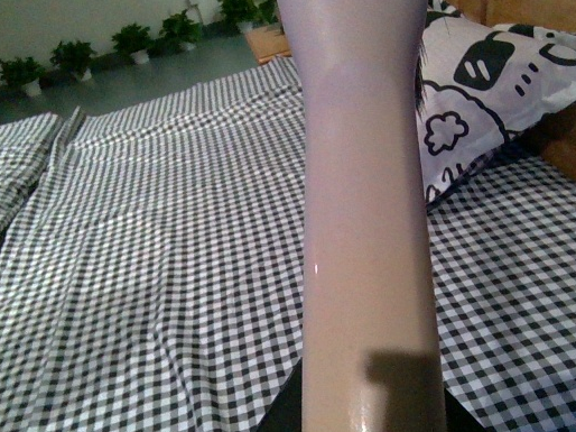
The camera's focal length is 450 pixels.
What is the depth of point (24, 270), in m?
0.832
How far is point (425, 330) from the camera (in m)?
0.076
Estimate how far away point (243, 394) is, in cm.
52.5
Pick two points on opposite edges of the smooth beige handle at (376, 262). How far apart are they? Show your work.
Real size ≈ 2.3 cm
Opposite edges: (305, 267), (428, 260)
Size in the image = √((428 - 305)² + (267 - 260)²) = 123 px
